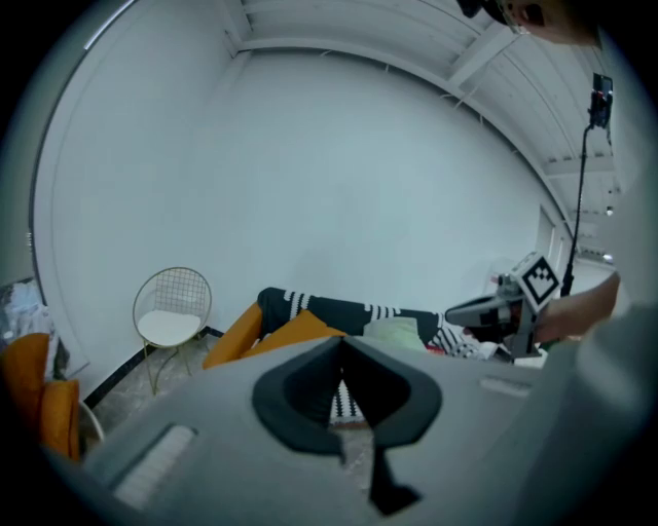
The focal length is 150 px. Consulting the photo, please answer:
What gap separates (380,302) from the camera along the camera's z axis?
52.65 inches

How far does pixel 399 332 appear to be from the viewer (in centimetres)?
112.5

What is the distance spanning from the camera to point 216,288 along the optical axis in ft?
4.05

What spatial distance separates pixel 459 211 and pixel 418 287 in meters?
0.82

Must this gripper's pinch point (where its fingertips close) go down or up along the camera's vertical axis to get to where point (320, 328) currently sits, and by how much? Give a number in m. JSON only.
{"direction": "down", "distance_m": 0.423}

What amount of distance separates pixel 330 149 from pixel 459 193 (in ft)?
4.03

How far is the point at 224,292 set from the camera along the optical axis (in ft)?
4.09

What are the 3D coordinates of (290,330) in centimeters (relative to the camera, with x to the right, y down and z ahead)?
(-28.4, 45.2, 92.7)

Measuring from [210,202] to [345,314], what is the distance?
151.4cm

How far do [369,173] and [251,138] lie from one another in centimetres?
101.5

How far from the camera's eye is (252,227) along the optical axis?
1151mm

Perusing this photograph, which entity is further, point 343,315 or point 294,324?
point 343,315

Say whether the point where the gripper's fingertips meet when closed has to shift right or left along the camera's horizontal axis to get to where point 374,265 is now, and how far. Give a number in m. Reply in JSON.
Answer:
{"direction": "right", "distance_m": 0.327}

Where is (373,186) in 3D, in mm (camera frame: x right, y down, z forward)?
(307, -583, 1130)

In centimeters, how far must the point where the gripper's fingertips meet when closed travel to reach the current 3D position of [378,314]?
130.9

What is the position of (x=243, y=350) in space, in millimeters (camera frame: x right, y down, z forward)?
(-518, 514, 729)

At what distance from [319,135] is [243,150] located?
2.078ft

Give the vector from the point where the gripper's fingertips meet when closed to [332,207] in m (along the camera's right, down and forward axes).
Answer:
(-0.023, -0.466, 1.044)

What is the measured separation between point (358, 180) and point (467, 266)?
1.39m

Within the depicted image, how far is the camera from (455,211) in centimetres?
119.0

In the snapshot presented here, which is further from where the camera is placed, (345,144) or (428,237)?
(428,237)

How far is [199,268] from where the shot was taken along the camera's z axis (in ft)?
3.90

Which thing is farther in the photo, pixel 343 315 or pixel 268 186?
pixel 343 315

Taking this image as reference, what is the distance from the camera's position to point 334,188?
3.691 feet

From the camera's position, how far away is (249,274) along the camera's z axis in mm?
1229
